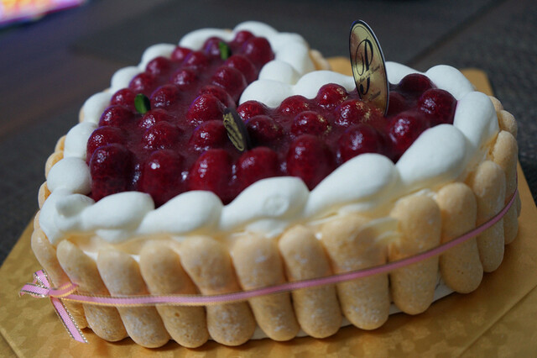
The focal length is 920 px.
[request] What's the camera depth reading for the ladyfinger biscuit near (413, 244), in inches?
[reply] Estimated at 16.5 inches.
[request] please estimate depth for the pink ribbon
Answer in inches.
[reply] I'd say 16.6 inches.
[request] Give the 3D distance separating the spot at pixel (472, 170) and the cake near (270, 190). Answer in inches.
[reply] The distance is about 3.9 inches.
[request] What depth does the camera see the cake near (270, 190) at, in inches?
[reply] Close to 16.2 inches.
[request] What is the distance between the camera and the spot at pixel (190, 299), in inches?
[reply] Estimated at 16.8 inches.
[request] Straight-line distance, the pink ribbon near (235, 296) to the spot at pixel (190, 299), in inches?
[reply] I'd say 0.9 inches.
